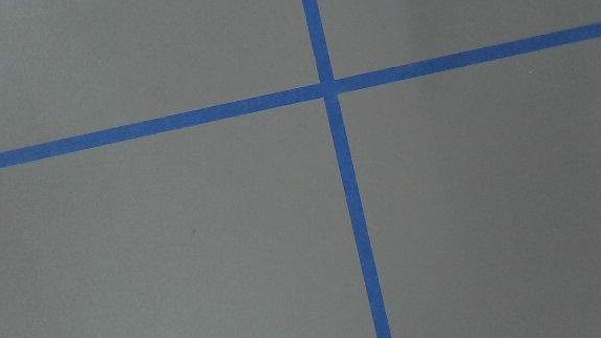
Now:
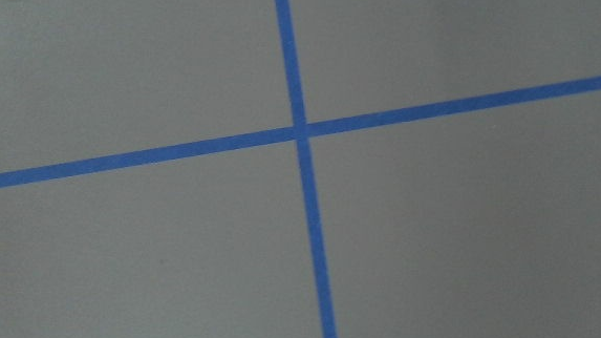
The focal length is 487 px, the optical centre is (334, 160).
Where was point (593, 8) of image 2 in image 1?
out of view
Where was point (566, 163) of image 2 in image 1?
out of view
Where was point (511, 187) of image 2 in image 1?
out of view
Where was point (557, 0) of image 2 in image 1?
out of view
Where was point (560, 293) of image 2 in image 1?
out of view
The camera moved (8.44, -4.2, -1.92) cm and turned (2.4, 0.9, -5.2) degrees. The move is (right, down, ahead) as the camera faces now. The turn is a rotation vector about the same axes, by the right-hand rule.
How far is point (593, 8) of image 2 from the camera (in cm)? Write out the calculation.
In image 1: out of view, so can't triangulate
Estimated depth ≈ 37.5 cm
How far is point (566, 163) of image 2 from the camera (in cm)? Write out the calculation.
In image 1: out of view, so can't triangulate
Estimated depth ≈ 37.2 cm
